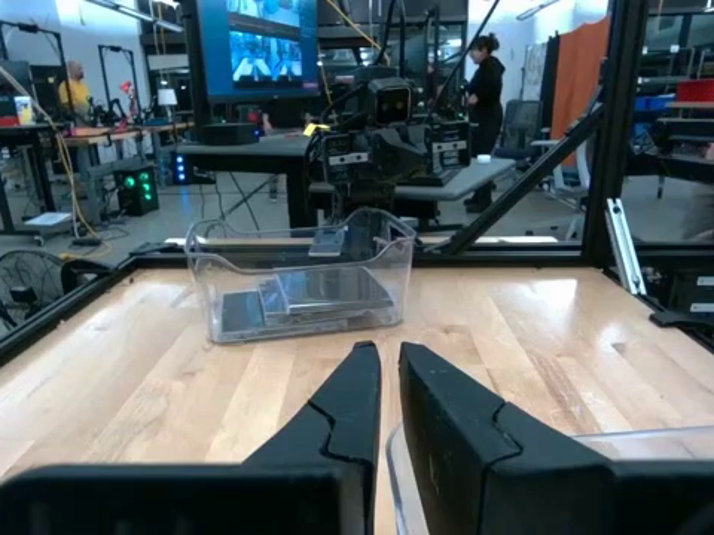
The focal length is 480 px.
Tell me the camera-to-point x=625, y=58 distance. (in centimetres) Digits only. 67
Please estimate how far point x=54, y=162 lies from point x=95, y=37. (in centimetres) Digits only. 161
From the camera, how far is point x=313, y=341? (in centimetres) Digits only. 53
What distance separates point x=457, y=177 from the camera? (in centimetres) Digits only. 113
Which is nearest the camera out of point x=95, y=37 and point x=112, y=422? point x=112, y=422
